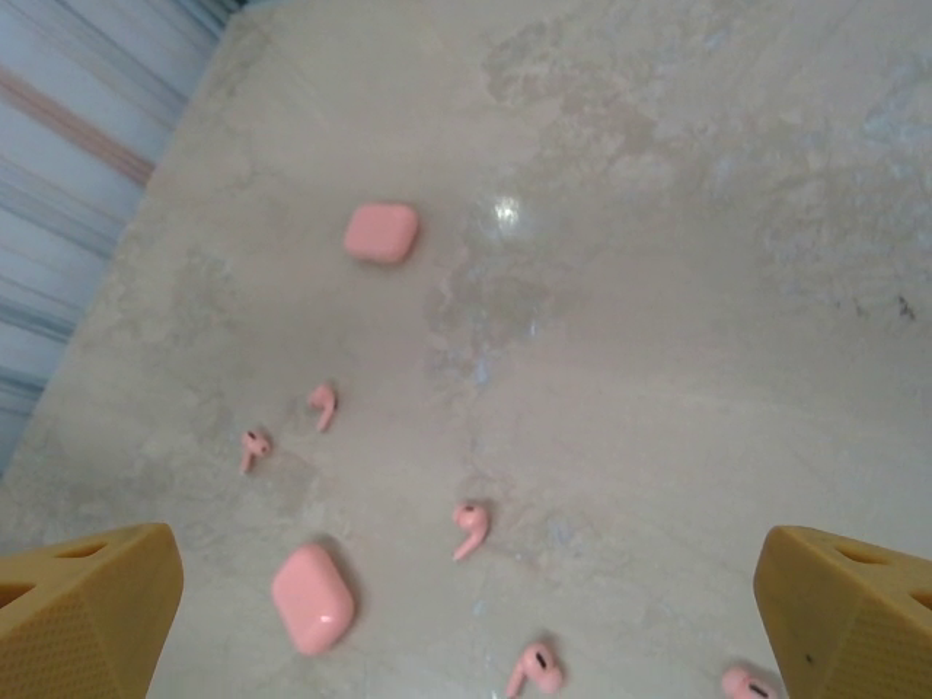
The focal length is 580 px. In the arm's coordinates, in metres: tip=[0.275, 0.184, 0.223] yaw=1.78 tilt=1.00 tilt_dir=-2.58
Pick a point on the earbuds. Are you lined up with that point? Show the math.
Earbuds: at (469, 527)
Going straight down, the gripper lands at: (686, 594)
Gap right in the image: about -0.106 m
Gap up in the image: about 0.035 m
Image right, in the arm's axes = (cos(yaw), sin(yaw)) = (cos(1.78), sin(1.78)) = (-0.208, 0.978)
Image up, in the arm's axes = (-sin(yaw), cos(yaw)) = (-0.978, -0.208)
Move = gap right * image right + gap up * image up = -0.106 * (-0.208, 0.978) + 0.035 * (-0.978, -0.208) = (-0.012, -0.111) m
Goal = tip + move = (0.275, 0.184) + (-0.012, -0.111) = (0.263, 0.073) m
Length of the move = sqrt((-0.012)^2 + (-0.111)^2) = 0.112 m
Lined up (within 0.02 m)? 0.112 >= 0.02, so no
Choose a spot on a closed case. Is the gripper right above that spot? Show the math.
Closed case: at (312, 597)
Going straight down, the gripper lands at: (686, 594)
Gap right in the image: about -0.208 m
Gap up in the image: about 0.000 m
Image right, in the arm's axes = (cos(yaw), sin(yaw)) = (cos(1.78), sin(1.78)) = (-0.208, 0.978)
Image up, in the arm's axes = (-sin(yaw), cos(yaw)) = (-0.978, -0.208)
Move = gap right * image right + gap up * image up = -0.208 * (-0.208, 0.978) + 0.000 * (-0.978, -0.208) = (0.043, -0.203) m
Goal = tip + move = (0.275, 0.184) + (0.043, -0.203) = (0.318, -0.019) m
Length of the move = sqrt(0.043^2 + (-0.203)^2) = 0.208 m
Lined up (within 0.02 m)? 0.208 >= 0.02, so no
